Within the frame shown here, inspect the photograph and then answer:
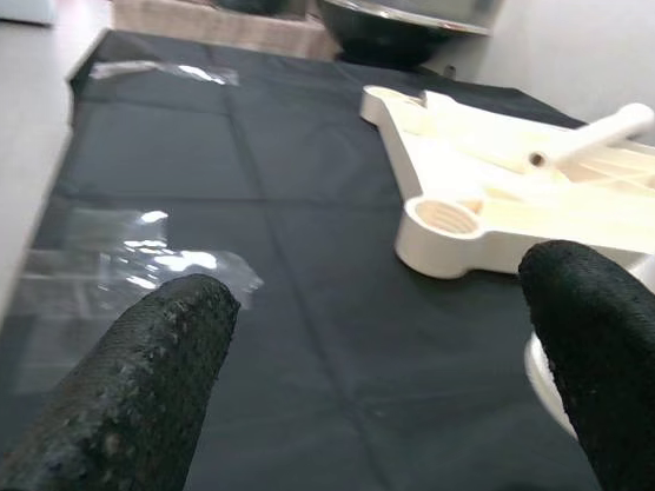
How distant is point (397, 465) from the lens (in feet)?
0.728

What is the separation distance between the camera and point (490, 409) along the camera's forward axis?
0.261 meters

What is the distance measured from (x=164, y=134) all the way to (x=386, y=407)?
0.358 m

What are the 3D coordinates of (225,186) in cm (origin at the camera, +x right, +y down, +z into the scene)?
(-8.7, -5.1, 41.7)

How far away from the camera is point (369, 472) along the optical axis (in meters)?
0.216

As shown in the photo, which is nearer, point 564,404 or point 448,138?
point 564,404

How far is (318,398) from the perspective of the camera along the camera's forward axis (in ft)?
0.809

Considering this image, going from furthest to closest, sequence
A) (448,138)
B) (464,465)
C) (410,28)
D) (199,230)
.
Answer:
(410,28) > (448,138) > (199,230) > (464,465)

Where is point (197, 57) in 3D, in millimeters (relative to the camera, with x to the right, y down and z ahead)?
(-199, -289, 739)

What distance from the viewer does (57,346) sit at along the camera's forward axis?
245mm

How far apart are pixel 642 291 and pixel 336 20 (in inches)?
43.02

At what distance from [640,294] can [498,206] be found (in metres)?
0.329

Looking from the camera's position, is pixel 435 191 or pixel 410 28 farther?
pixel 410 28

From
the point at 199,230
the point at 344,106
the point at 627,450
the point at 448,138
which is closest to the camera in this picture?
the point at 627,450

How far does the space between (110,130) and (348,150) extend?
0.796ft

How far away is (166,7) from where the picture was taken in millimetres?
1120

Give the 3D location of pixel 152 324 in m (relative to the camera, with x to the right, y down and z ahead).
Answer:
(-0.027, 0.012, 0.076)

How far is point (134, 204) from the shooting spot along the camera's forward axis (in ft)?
1.204

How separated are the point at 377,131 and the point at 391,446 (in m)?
0.451

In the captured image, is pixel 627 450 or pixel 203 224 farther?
pixel 203 224

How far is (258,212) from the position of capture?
0.391 m

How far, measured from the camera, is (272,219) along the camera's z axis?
38.5 cm

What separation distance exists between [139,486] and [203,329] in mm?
28
